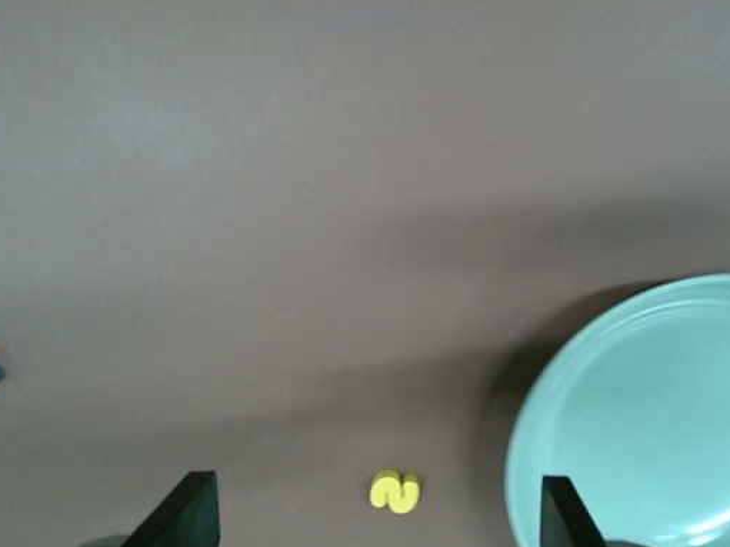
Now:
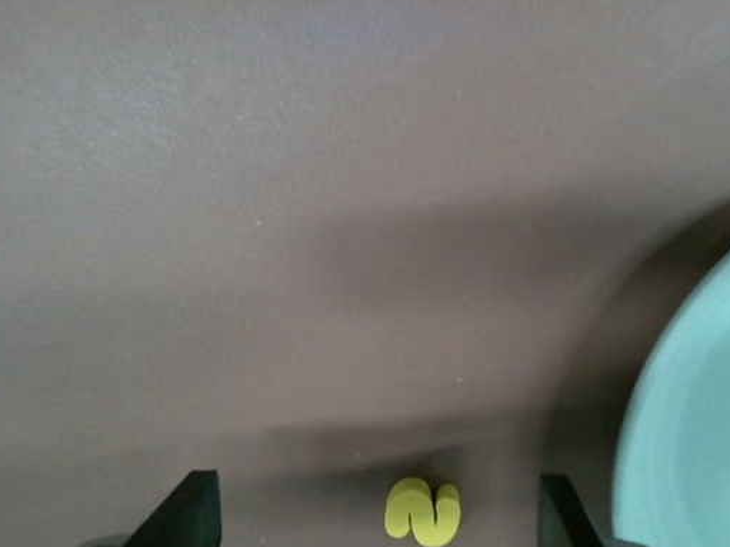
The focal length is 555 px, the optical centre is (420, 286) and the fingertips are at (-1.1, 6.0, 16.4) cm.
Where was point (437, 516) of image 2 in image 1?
[404, 493]
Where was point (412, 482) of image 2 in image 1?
[388, 473]
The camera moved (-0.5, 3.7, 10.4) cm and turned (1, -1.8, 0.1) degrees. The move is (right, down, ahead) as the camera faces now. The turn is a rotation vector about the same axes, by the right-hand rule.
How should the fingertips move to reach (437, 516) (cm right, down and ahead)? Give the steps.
Same point in image 1: (404, 493)
Lens distortion: small, but the point shifts too little to triangulate reliably
Depth by eye ≈ 18.3 cm
Right of the camera = (x − centre x) × depth / focal length = (437 − 420) × 18.3 / 555 = 0.6 cm
Down from the camera = (y − centre y) × depth / focal length = (516 − 286) × 18.3 / 555 = 7.6 cm
From the fingertips = (right, down, depth) − fingertips = (0.6, 7.6, 18.3) − (-1.1, 6.0, 16.4) = (1.7, 1.6, 1.9) cm
Is that point where the fingertips would close? no
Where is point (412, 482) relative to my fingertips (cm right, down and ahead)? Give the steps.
Same point in image 1: (388, 473)
Lens distortion: small
With the camera's turn undone = (388, 473) rotated by (-1, 1.8, -0.1) degrees = (406, 484)
Shift in x = 406 − 412 = -6 px, too small to triangulate
Depth by eye ≈ 18.5 cm
Right of the camera = (x − centre x) × depth / focal length = (412 − 420) × 18.5 / 555 = -0.3 cm
Down from the camera = (y − centre y) × depth / focal length = (482 − 286) × 18.5 / 555 = 6.5 cm
From the fingertips = (right, down, depth) − fingertips = (-0.3, 6.5, 18.5) − (-1.1, 6.0, 16.4) = (0.8, 0.5, 2.1) cm
Is that point where the fingertips would close? no
